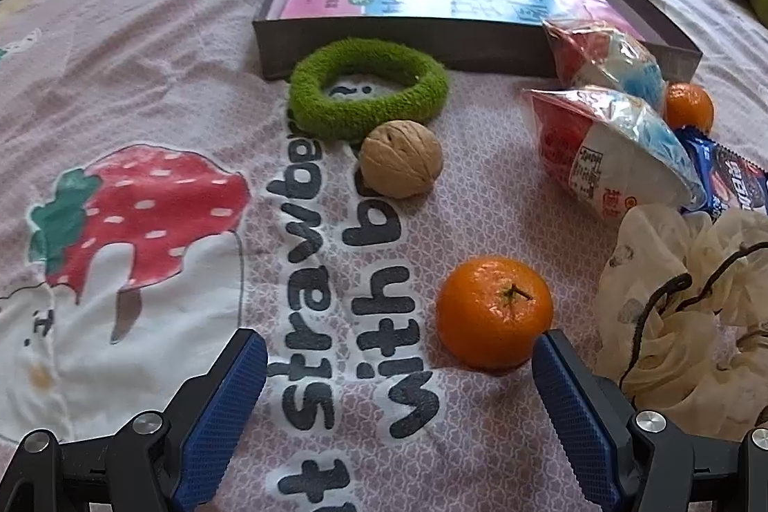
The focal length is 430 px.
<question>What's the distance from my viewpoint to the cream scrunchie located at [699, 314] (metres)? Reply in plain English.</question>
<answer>The cream scrunchie located at [699, 314] has a depth from the camera of 0.105 metres.</answer>
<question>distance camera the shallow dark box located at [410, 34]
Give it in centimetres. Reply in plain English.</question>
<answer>From the viewpoint of this photo, the shallow dark box located at [410, 34] is 22.0 centimetres away.</answer>
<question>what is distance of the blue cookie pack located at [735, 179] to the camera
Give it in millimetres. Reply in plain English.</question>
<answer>Measured from the camera, the blue cookie pack located at [735, 179] is 165 millimetres away.</answer>
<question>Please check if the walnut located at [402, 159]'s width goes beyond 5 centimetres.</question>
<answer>no</answer>
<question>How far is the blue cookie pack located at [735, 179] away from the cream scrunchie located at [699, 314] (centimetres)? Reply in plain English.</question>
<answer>The vector from the blue cookie pack located at [735, 179] to the cream scrunchie located at [699, 314] has a length of 10.8 centimetres.</answer>
